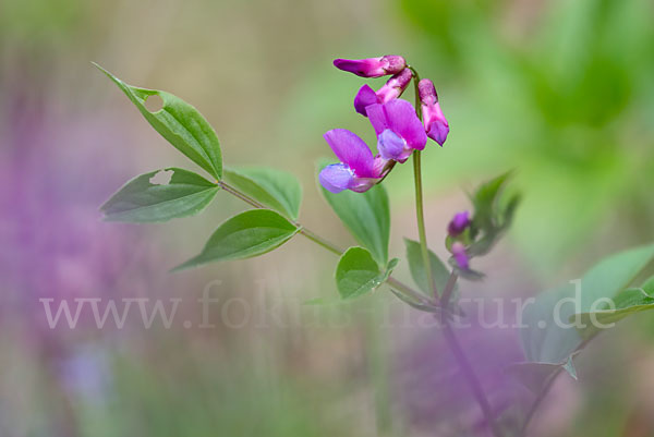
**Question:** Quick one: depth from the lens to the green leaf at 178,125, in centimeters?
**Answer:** about 24 cm

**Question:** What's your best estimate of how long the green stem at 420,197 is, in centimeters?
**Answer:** about 5 cm

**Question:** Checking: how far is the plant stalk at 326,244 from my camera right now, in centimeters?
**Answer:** about 25 cm

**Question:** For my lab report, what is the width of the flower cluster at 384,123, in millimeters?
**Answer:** about 30 mm

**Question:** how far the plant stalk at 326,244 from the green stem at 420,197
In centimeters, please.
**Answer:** about 3 cm

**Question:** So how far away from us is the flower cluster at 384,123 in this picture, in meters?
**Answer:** about 0.24 m

